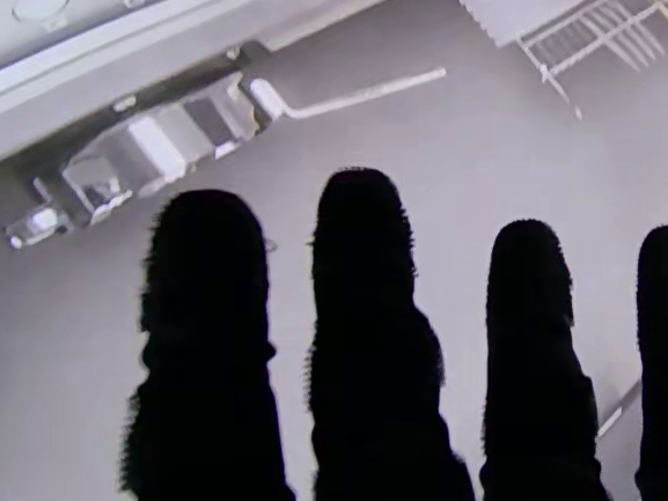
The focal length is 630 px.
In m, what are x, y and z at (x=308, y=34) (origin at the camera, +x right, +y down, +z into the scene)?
(-0.016, -0.145, 0.434)

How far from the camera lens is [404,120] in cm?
42.7

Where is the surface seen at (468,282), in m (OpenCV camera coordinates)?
(0.087, 0.021, 0.406)

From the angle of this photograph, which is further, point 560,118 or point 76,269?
point 560,118

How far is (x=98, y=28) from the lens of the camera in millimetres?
420

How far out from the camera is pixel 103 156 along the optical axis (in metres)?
0.405

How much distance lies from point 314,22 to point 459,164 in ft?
0.449

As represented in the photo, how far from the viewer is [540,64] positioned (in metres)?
0.448

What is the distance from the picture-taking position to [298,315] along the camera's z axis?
392 millimetres

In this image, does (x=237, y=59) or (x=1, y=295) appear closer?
(x=1, y=295)

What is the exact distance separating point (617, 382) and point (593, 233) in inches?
4.14

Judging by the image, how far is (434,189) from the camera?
41.7 centimetres

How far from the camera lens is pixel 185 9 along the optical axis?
42.9 centimetres

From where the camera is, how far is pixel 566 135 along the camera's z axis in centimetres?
43.9

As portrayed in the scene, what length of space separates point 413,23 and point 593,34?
5.83 inches

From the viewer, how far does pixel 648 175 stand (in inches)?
17.43

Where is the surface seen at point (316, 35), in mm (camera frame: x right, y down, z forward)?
(-10, -145, 436)

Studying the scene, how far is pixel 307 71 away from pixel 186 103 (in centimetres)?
7.6

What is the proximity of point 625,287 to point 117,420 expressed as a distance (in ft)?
1.053

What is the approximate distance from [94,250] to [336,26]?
0.669 feet
